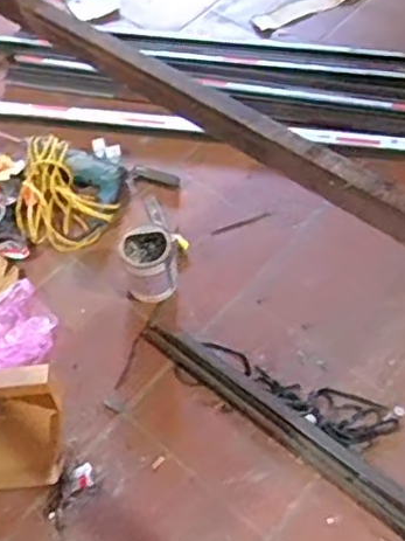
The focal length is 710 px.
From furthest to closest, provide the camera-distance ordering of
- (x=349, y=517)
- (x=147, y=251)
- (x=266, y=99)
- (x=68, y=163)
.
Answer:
(x=266, y=99) → (x=68, y=163) → (x=147, y=251) → (x=349, y=517)

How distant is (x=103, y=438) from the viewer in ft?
5.126

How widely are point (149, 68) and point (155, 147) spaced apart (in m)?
0.921

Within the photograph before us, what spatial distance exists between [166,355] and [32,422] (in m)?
0.338

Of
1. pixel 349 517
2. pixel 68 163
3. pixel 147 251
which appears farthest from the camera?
pixel 68 163

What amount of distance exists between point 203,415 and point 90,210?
2.086ft

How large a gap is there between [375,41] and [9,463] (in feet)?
6.019

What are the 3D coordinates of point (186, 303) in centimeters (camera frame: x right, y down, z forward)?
(-4.0, 7.7, 172.4)

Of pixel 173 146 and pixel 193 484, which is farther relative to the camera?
pixel 173 146

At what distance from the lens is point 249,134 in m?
0.908

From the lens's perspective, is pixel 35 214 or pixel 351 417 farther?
pixel 35 214

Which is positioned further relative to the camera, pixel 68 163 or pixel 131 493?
pixel 68 163

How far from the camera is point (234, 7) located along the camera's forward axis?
2357 mm

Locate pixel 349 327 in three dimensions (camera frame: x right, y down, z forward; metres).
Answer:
(0.344, 0.132, 1.698)

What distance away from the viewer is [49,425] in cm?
159.7

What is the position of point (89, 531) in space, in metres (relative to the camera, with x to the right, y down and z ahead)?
(-0.228, 0.520, 1.473)

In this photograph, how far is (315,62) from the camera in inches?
82.51

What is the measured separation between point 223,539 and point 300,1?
5.566ft

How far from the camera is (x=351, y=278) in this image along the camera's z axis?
1.772 metres

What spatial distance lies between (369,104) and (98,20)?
1003 millimetres

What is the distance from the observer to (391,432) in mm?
1541

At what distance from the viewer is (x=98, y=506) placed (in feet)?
4.917

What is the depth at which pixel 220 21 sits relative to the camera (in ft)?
7.629
